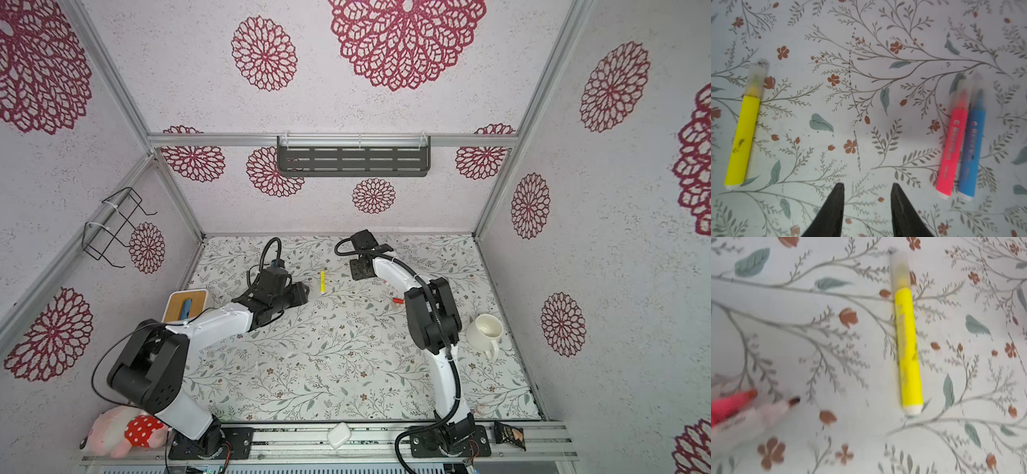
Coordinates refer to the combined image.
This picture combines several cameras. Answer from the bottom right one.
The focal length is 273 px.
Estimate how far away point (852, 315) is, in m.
0.220
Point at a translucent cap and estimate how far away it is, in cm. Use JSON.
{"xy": [898, 265], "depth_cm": 25.2}
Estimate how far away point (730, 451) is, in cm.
16.2
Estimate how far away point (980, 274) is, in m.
0.298
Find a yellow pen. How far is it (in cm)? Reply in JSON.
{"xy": [906, 349], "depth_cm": 22.1}
